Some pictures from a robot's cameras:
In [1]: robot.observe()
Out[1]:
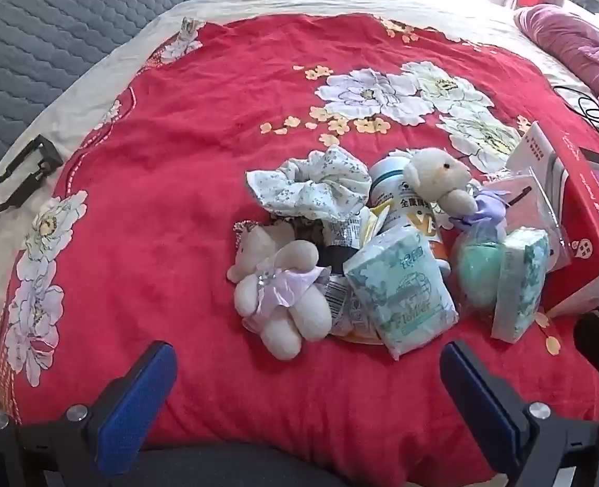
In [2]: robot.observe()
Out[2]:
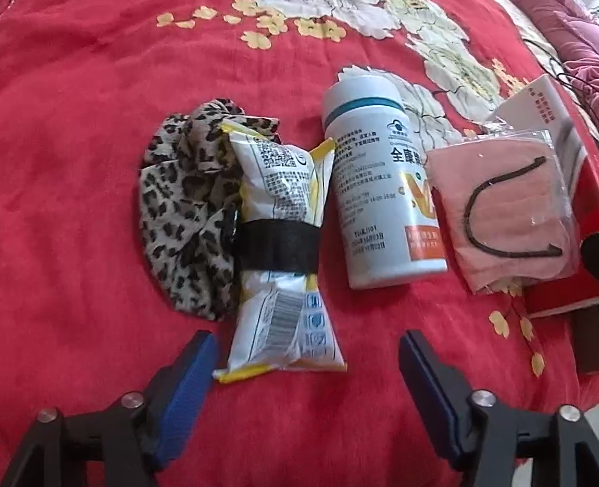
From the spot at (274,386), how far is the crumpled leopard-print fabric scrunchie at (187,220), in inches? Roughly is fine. Around 3 inches.
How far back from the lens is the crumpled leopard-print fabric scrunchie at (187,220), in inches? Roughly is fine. Maybe 5 inches.
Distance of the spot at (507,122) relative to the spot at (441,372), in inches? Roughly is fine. 9 inches
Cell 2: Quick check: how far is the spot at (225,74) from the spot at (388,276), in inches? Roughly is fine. Looks like 6 inches.
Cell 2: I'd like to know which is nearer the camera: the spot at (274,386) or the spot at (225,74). The spot at (274,386) sits closer.
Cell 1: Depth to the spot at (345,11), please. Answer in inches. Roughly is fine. Roughly 27 inches from the viewpoint.
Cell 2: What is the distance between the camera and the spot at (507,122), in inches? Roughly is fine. Maybe 8 inches.
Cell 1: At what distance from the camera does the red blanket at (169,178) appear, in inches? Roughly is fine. About 12 inches from the camera.
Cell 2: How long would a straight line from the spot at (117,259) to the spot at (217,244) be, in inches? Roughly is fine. Close to 2 inches.
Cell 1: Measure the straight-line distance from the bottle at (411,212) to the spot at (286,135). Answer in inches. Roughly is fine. About 7 inches.
